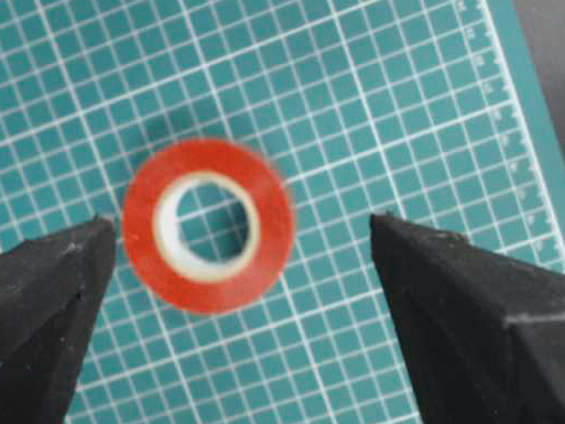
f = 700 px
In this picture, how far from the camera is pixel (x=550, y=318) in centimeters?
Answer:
Roughly 9.7 centimetres.
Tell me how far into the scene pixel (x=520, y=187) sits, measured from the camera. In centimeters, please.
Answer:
Roughly 25.6 centimetres.
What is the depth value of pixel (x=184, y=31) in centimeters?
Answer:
Roughly 25.5 centimetres.
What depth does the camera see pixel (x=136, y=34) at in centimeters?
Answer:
Roughly 25.6 centimetres.
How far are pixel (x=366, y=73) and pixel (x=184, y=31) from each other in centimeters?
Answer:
Roughly 6.8 centimetres.
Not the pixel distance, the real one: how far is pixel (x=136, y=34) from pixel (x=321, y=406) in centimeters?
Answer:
Roughly 15.8 centimetres.
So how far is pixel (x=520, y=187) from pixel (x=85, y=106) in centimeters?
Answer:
Roughly 16.3 centimetres.
